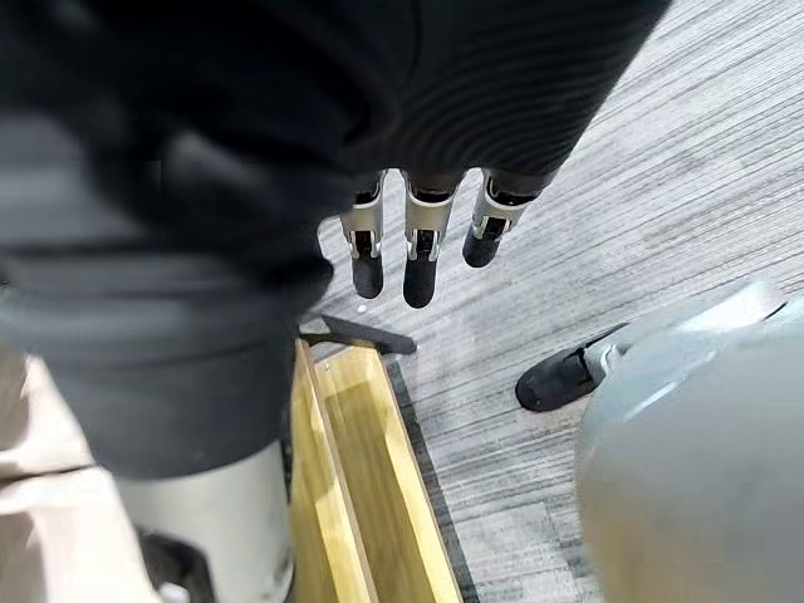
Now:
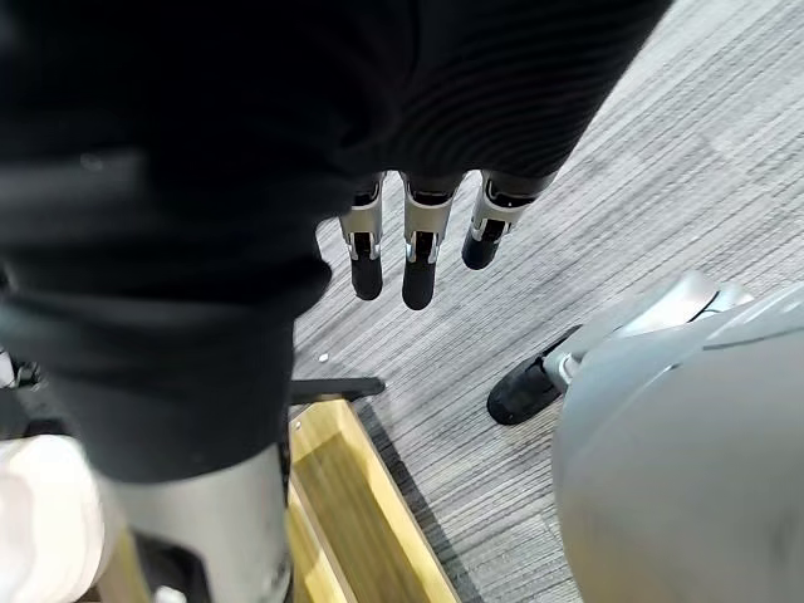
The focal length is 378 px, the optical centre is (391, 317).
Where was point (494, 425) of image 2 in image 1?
[517, 408]
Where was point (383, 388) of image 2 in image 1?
[414, 350]
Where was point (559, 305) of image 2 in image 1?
[615, 302]
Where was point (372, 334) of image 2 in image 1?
hidden
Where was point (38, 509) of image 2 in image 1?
hidden
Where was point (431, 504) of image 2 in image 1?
[438, 469]
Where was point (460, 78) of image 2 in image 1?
on the gripper
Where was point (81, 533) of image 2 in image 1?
hidden
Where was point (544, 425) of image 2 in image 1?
[568, 418]
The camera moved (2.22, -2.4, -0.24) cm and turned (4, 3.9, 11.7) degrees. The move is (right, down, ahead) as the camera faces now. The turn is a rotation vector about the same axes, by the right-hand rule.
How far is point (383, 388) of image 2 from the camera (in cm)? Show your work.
Same point in image 1: (414, 350)
Lens distortion: small
With the camera's turn undone = (414, 350) rotated by (-4, -3.9, -11.7) degrees = (397, 374)
Disparity in x = 397 - 383 = 14 px
Pixels from centre = 397 - 391 = 6 px
Depth = (focal length * move right - pixels from centre * move ahead) / disparity = (378 * 2.22 - 6 * (-0.24)) / 14 = (839.16 - (-1.44)) / 14 = 840.6 / 14 = 60.0 cm
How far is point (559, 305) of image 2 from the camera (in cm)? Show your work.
Same point in image 1: (615, 302)
Lens distortion: small
With the camera's turn undone = (615, 302) rotated by (-4, -3.9, -11.7) degrees = (576, 288)
Disparity in x = 576 - 559 = 17 px
Pixels from centre = 576 - 391 = 185 px
Depth = (focal length * move right - pixels from centre * move ahead) / disparity = (378 * 2.22 - 185 * (-0.24)) / 17 = (839.16 - (-44.4)) / 17 = 883.56 / 17 = 52.0 cm
